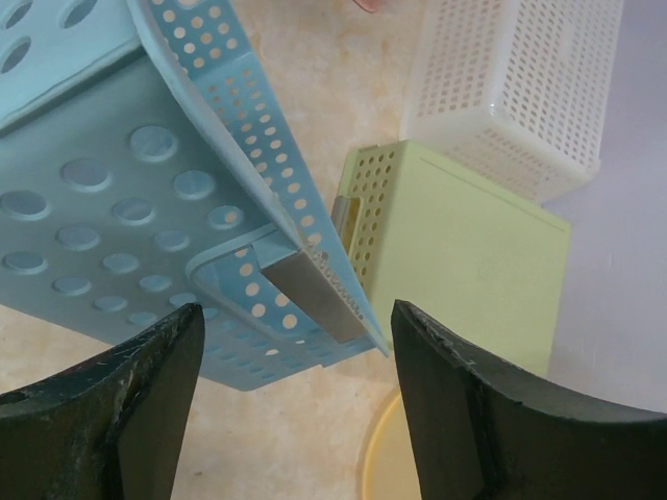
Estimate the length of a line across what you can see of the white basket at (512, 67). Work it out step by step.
Physical size ≈ 24.0 cm
Edge pixels: (410, 76), (604, 104)
Size in the image = √((604 − 410)² + (104 − 76)²) = 196 px
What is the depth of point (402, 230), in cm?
41.9
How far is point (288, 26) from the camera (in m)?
0.457
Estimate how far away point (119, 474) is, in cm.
8.2
